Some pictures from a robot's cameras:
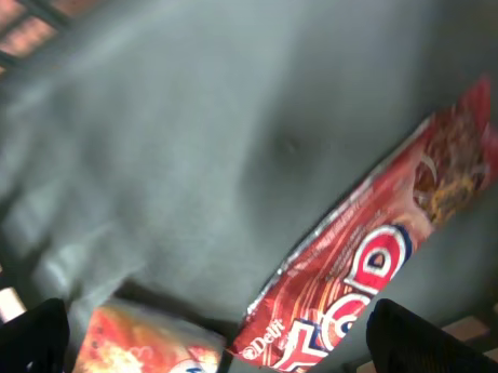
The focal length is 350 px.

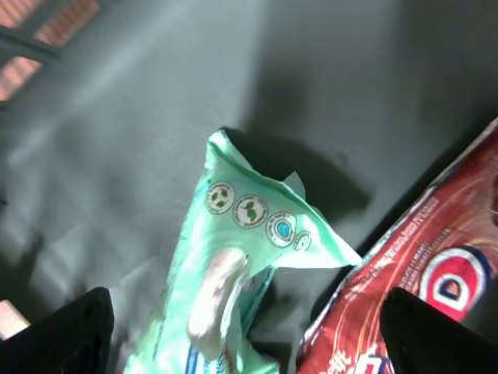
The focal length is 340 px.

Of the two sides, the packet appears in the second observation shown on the right.
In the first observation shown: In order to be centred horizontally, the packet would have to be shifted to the left.
